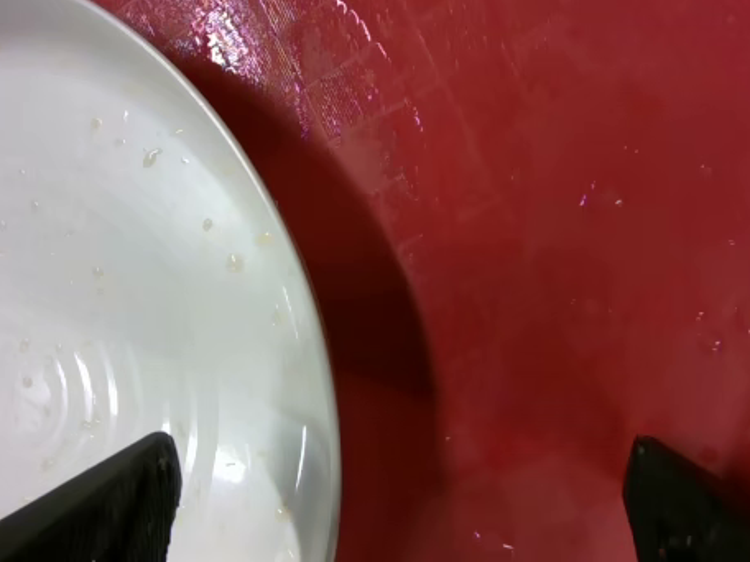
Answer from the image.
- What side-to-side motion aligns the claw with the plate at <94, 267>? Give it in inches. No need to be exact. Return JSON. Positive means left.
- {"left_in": 3}
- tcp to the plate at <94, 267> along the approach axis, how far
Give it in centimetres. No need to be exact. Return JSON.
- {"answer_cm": 3}
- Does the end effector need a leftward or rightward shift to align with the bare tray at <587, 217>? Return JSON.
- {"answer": "right"}
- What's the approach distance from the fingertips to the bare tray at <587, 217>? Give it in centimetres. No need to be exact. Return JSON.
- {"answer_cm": 2}
